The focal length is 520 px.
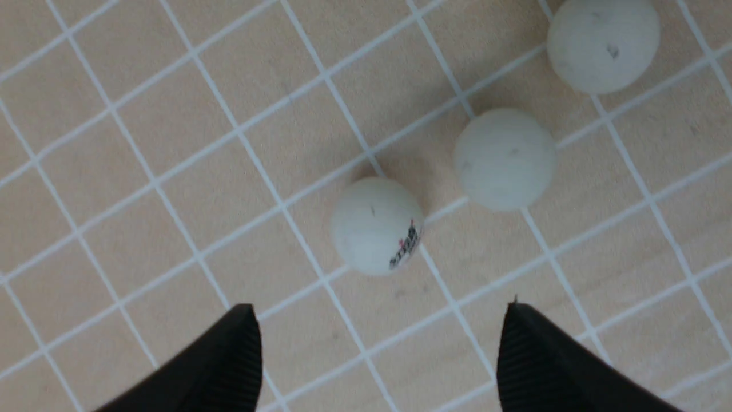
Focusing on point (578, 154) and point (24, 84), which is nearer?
point (578, 154)

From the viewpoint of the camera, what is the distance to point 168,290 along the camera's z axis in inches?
9.94

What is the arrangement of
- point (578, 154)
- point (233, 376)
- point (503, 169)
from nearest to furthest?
point (233, 376), point (503, 169), point (578, 154)

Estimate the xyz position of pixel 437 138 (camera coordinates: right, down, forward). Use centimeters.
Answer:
(3.1, -3.4, 23.2)

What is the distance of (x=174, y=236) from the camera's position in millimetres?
250

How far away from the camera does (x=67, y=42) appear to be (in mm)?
245

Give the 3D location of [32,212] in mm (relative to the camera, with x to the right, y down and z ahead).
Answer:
(-165, 0, 256)

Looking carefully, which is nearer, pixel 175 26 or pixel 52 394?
pixel 175 26

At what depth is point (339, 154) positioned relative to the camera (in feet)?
0.78

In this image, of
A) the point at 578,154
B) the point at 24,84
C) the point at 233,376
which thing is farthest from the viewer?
the point at 24,84

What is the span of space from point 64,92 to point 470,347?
0.23 meters

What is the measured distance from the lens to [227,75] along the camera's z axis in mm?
239

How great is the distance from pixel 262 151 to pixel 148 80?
0.06 meters

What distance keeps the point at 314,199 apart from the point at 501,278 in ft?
0.30

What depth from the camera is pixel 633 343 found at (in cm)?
23.2

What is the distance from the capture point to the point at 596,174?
226mm

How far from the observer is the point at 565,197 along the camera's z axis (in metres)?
0.23

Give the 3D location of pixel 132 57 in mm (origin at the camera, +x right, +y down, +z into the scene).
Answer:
(-110, -73, 243)

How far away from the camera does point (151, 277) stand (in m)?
0.25

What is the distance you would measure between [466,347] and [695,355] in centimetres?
10.0

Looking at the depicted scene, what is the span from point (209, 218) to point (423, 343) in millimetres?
118

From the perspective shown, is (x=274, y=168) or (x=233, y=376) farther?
(x=274, y=168)

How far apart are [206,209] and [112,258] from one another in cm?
5.4
